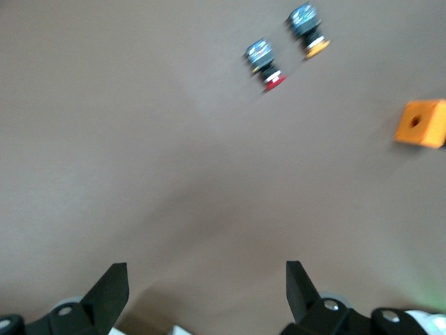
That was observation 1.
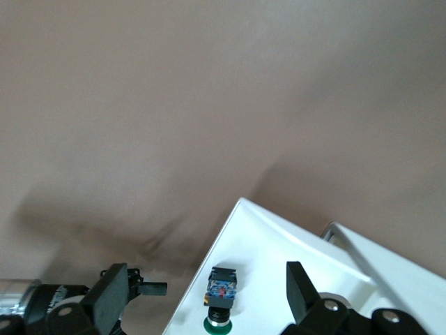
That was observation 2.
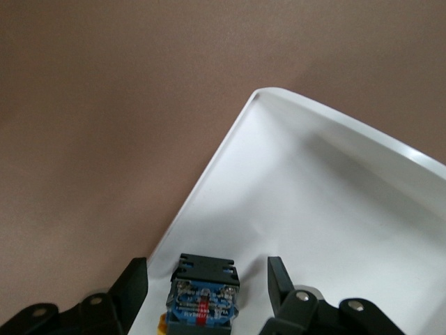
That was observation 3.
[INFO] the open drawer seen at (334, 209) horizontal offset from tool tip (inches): 3.1 to the right
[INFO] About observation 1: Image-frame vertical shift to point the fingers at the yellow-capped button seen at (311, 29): up
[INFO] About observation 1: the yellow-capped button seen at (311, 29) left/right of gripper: right
